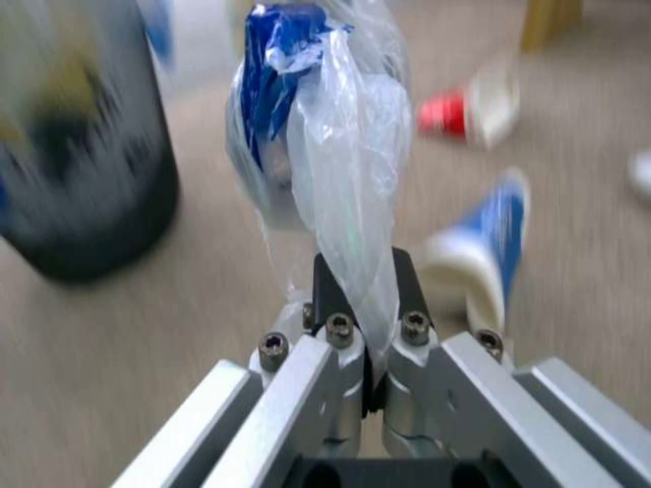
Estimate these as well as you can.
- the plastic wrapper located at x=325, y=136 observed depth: 10.1 centimetres
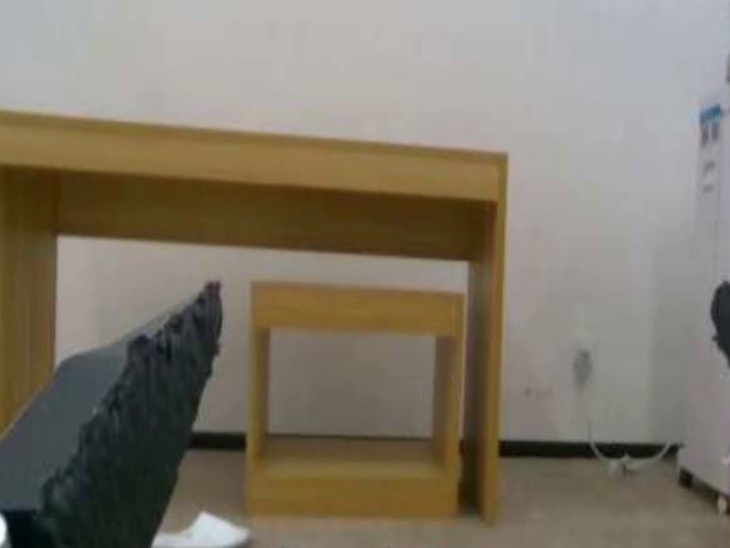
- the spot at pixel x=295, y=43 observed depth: 222.0 centimetres
